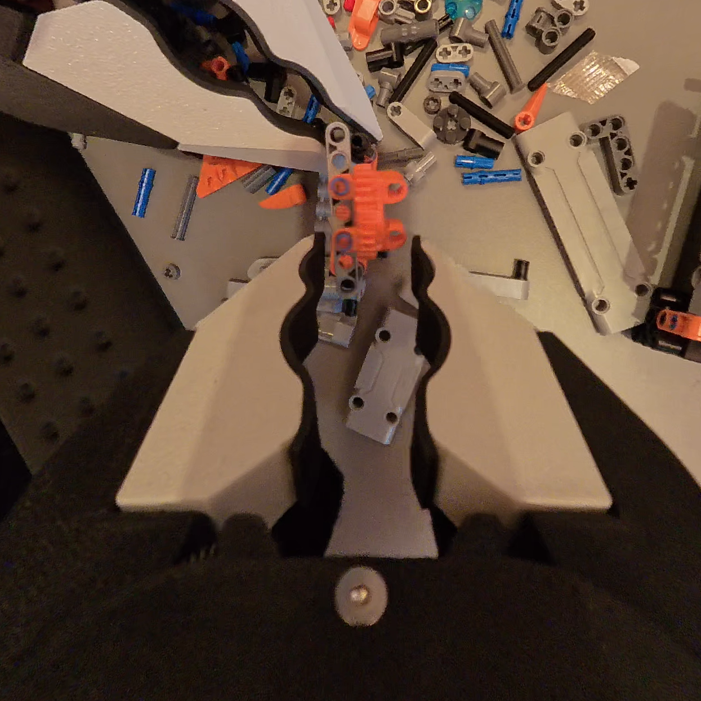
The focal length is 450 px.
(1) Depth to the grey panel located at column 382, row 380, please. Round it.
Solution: 20cm.
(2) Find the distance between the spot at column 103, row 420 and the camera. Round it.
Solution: 8cm.
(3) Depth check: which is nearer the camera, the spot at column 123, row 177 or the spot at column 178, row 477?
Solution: The spot at column 178, row 477.
